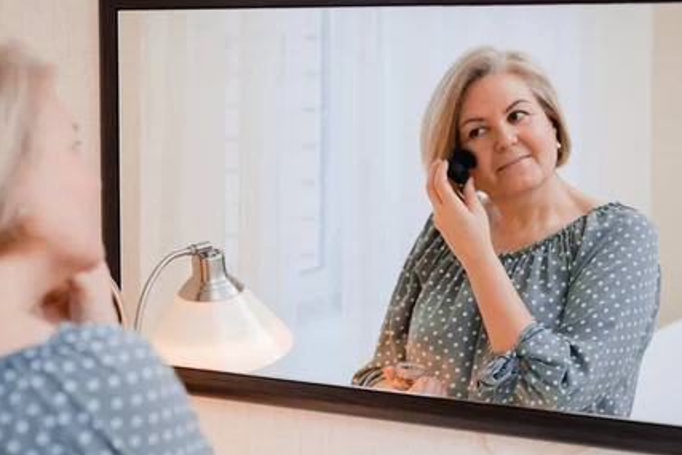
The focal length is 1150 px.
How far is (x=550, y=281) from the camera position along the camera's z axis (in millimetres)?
1709

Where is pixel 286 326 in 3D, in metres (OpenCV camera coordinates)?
(-0.09, 0.17, 1.94)

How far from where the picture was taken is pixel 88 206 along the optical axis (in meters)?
1.04

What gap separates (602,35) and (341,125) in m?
0.44

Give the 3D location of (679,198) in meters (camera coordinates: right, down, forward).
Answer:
(0.48, -0.04, 1.62)

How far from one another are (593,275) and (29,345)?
0.96 m

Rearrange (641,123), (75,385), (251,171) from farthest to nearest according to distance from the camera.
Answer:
(251,171), (641,123), (75,385)

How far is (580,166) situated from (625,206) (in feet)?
0.28

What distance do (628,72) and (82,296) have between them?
0.86m

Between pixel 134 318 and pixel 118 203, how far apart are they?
8.3 inches

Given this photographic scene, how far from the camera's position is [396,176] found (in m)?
1.82

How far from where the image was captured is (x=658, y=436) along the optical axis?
5.45 ft

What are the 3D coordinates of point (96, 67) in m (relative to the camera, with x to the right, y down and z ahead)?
(-0.45, -0.29, 2.10)

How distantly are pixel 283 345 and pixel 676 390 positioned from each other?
0.65 metres

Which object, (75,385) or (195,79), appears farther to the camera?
(195,79)

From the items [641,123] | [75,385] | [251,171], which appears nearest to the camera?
[75,385]

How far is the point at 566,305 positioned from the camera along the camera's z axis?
1701 millimetres

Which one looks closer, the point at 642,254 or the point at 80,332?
the point at 80,332

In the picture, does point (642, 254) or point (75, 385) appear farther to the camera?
point (642, 254)

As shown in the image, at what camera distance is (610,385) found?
169cm

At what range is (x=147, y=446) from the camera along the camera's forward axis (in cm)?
95

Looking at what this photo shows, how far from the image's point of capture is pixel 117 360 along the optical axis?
3.14 ft

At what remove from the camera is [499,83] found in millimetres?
1733
